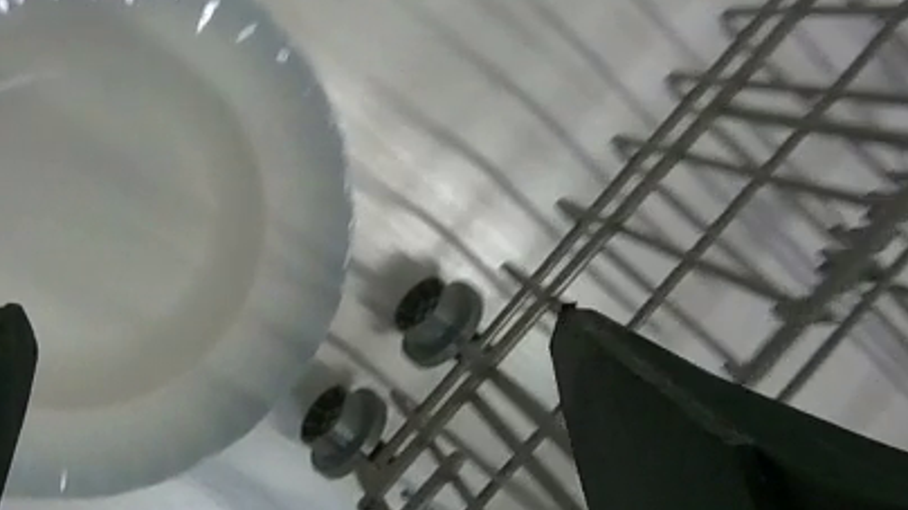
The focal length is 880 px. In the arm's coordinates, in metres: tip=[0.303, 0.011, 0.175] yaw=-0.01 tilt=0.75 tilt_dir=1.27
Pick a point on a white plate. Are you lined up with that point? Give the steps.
White plate: pixel (61, 124)
Where the gripper would land, going straight down: (186, 195)
Gap right in the picture ≈ -0.041 m
Gap up in the picture ≈ 0.026 m
Picture right, in the arm's axes = (cos(yaw), sin(yaw)) = (cos(-0.01), sin(-0.01)) = (1.000, -0.010)
Picture up, in the arm's axes = (-sin(yaw), cos(yaw)) = (0.010, 1.000)
Move = gap right · picture right + gap up · picture up = -0.041 · (1.000, -0.010) + 0.026 · (0.010, 1.000) = (-0.041, 0.026) m
Target = tip + move = (0.303, 0.011) + (-0.041, 0.026) = (0.262, 0.037) m
Distance to move = √((-0.041)² + 0.026²) = 0.049 m
Lined up (within 0.02 m)? 0.049 ≥ 0.02, so no
